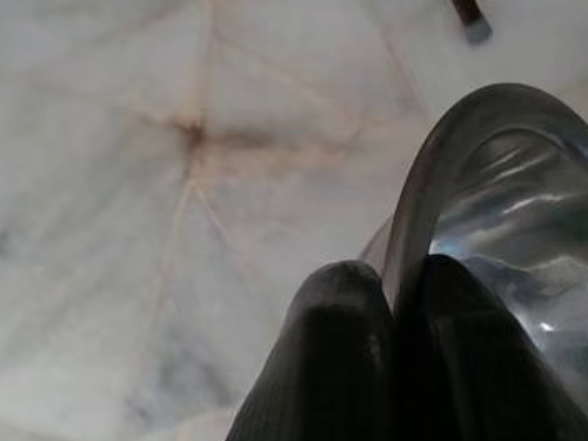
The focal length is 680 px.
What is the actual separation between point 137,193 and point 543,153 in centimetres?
56.3

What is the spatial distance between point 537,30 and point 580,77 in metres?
0.073

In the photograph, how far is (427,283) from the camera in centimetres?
8.7

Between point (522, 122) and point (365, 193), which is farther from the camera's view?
point (365, 193)

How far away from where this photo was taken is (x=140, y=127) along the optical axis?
68.4 centimetres

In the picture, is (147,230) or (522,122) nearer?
(522,122)

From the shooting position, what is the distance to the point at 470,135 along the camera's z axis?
116 mm

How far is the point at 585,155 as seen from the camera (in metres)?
0.156

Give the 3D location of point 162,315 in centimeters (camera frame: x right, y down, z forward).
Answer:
(-12.6, 9.2, 66.0)

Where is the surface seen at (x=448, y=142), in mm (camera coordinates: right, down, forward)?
(25, -13, 109)

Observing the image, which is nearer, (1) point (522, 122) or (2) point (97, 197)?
(1) point (522, 122)

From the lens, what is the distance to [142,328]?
0.658 m

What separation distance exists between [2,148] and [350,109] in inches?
13.57

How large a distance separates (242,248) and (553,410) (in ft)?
2.016

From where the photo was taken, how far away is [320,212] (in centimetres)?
68.1

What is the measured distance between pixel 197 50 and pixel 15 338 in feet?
1.089

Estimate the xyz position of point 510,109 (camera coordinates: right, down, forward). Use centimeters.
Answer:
(4.2, -2.2, 13.0)

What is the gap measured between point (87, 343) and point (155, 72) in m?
0.276

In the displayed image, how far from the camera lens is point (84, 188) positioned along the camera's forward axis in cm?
67.3

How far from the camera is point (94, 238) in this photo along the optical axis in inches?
26.27

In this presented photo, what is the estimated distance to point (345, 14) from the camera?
2.339 feet
